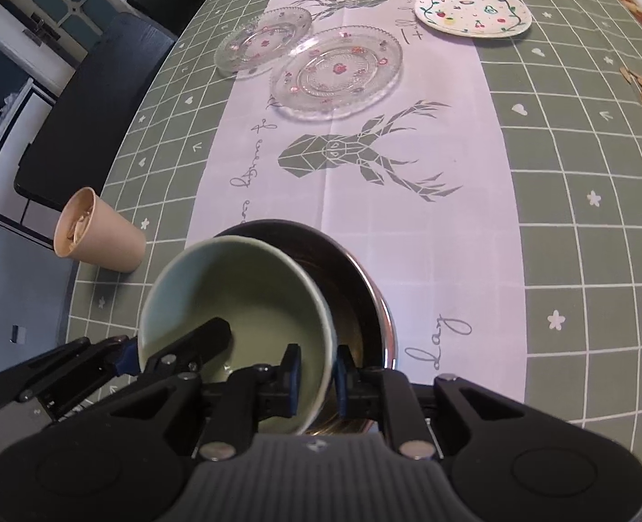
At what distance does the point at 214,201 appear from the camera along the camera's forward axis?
1.068 feet

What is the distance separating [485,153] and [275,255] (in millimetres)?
214

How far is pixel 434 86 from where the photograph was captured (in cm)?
28.7

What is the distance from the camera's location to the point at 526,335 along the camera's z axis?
0.645ft

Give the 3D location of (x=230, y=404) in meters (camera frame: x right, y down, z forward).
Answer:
(-0.021, 0.034, 0.073)

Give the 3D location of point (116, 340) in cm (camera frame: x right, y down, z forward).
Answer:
(-10.4, 4.0, 14.8)

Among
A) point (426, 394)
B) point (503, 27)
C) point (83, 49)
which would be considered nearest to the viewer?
point (426, 394)

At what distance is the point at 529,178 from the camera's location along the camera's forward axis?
230 mm

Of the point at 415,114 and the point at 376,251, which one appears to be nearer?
the point at 376,251

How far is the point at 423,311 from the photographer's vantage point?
0.227 metres

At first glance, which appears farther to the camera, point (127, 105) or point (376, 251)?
point (127, 105)

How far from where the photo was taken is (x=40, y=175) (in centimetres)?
34.4

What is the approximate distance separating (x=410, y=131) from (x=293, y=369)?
9.64 inches

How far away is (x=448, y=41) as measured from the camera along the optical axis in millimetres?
303

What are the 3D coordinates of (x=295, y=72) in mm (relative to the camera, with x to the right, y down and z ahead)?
(-29, -222, 357)

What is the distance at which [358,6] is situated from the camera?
0.378m

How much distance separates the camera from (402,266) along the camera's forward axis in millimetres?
242

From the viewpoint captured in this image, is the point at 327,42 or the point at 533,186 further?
the point at 327,42

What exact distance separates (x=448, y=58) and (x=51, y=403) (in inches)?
16.61

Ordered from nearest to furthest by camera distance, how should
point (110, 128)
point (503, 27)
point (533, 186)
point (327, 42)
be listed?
point (533, 186)
point (503, 27)
point (327, 42)
point (110, 128)

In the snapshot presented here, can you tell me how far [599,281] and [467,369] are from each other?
0.122 metres

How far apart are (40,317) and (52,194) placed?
4.787 feet

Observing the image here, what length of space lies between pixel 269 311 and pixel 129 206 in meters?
0.318
